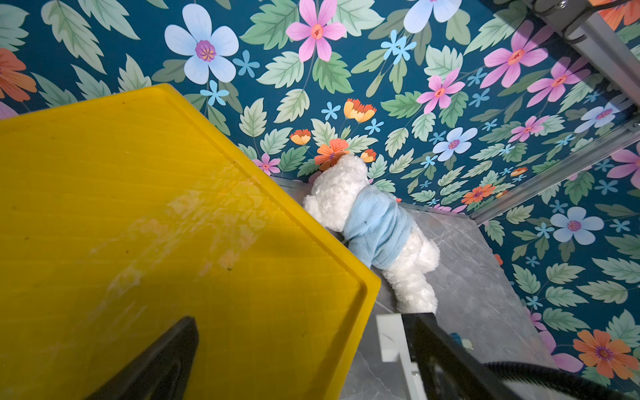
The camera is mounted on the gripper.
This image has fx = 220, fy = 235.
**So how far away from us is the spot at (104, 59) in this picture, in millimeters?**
It's about 282 millimeters away.

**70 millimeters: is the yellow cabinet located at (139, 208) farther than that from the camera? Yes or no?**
Yes.

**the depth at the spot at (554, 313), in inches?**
22.5 inches, roughly.

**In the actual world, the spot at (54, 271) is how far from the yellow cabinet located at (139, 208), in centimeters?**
Roughly 3.4 centimeters in a straight line.

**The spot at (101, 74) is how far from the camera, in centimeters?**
It's about 29.5 centimeters away.

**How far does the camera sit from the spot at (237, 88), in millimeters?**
Its depth is about 332 millimeters.

